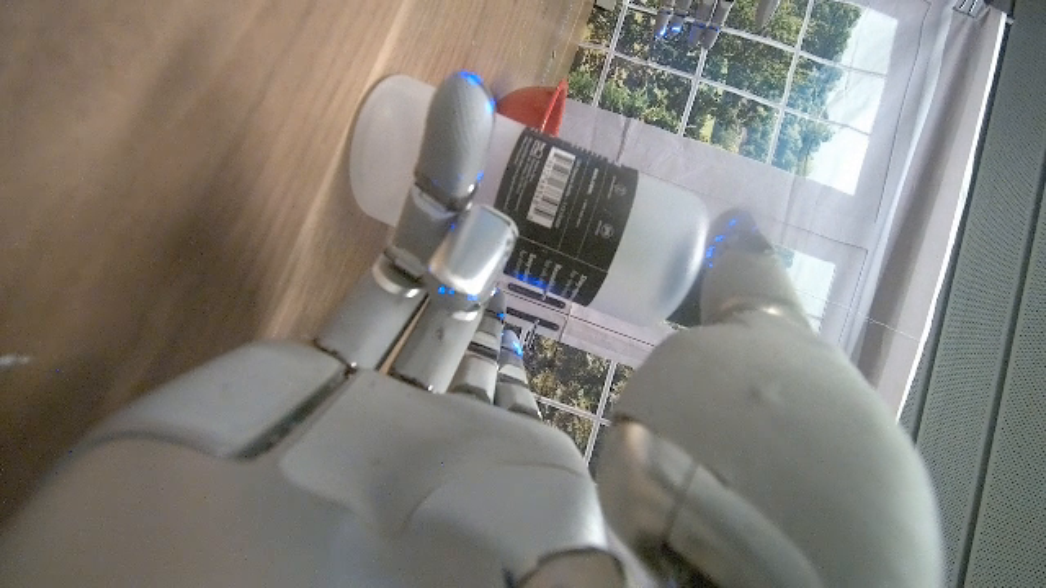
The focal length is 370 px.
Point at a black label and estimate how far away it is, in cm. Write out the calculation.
Position in the image: (564, 190)
Endpoints: (498, 194), (618, 241)
Size in the image = √((618 − 498)² + (241 − 194)²) = 129 px
Physical size ≈ 4.6 cm
Distance = focal length × physical size ÷ size in the image = 370 × 4.6 ÷ 129 = 13.2 cm
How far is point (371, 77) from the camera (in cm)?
14.7
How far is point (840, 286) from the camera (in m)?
0.779
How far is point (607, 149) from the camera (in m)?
0.800
